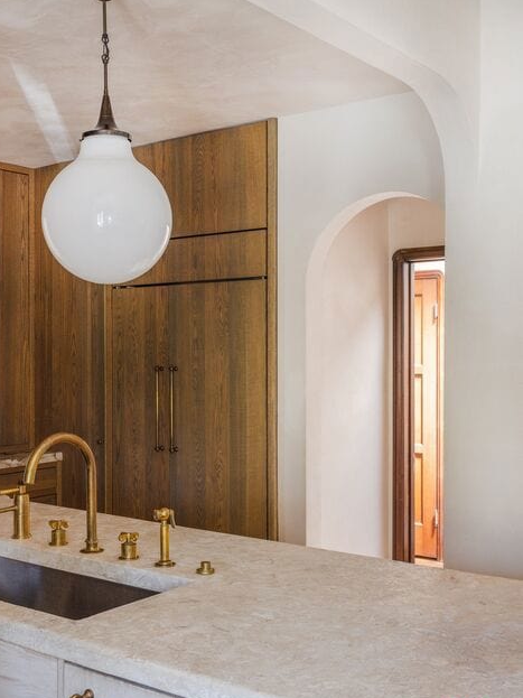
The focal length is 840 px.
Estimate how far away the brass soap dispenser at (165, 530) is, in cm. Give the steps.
Opposite edges: (164, 507), (165, 567)
Physical size ≈ 14.4 cm
Apparent size = √((165 - 164)² + (567 - 507)²) = 60 px
Distance from the camera = focal length × physical size / apparent size = 840 × 14.4 / 60 = 201.6 cm
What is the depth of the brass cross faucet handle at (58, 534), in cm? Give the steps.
Opposite edges: (58, 519), (58, 547)
Physical size ≈ 7.3 cm
Apparent size = 547 - 519 = 28 px
Distance from the camera = focal length × physical size / apparent size = 840 × 7.3 / 28 = 219.0 cm
